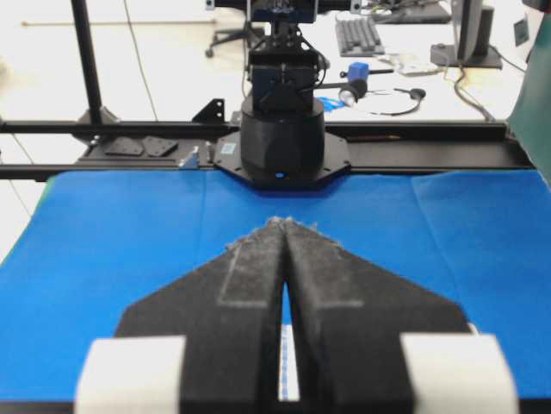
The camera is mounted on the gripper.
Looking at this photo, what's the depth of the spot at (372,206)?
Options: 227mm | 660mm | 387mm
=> 660mm
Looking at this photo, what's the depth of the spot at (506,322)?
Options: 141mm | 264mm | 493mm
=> 493mm
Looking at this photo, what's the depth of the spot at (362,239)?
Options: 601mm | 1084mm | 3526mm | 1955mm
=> 601mm
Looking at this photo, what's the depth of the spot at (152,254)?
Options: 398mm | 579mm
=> 579mm
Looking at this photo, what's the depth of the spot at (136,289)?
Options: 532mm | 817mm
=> 532mm
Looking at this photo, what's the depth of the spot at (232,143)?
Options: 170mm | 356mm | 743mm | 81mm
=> 743mm
